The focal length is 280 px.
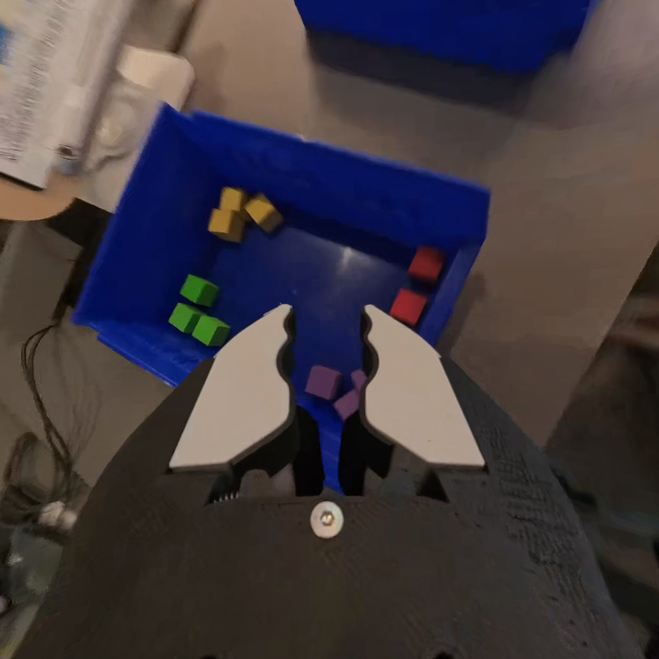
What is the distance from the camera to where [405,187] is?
19.7cm

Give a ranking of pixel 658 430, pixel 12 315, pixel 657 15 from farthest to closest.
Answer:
pixel 12 315 → pixel 658 430 → pixel 657 15

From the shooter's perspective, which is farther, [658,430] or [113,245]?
[658,430]

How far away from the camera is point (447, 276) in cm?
21.9

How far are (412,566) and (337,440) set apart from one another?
7.68 inches

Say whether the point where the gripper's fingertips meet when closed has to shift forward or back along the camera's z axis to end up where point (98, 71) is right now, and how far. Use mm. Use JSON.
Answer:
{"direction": "forward", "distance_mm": 108}

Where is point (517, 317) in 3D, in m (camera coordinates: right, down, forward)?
(0.168, -0.011, 0.248)

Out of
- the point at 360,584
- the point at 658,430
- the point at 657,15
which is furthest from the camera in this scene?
the point at 658,430

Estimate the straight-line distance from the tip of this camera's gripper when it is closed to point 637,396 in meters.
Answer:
0.40

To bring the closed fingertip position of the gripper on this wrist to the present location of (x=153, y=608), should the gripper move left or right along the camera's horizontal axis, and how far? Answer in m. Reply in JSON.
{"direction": "left", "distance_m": 0.025}

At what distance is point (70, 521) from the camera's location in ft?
1.33

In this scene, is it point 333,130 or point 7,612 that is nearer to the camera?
point 333,130

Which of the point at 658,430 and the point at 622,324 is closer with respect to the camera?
the point at 658,430

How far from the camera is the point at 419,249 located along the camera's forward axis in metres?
0.25

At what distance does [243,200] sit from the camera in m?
0.30

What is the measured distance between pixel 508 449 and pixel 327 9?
0.43 m

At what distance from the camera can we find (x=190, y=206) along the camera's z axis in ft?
0.98

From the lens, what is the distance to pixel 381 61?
29.9cm

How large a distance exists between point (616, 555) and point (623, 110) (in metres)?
1.11

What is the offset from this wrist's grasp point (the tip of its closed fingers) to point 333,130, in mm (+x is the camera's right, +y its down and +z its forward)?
(5, -212, 165)

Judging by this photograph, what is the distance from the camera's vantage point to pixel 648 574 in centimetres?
71.7

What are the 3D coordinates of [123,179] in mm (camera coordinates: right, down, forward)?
(-283, -206, 379)

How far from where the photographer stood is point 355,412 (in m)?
0.25

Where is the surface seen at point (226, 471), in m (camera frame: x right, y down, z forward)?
(-0.023, 0.032, 0.062)

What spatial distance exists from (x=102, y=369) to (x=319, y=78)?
45.3 centimetres

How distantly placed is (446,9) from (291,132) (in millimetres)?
174

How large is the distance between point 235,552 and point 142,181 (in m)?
0.31
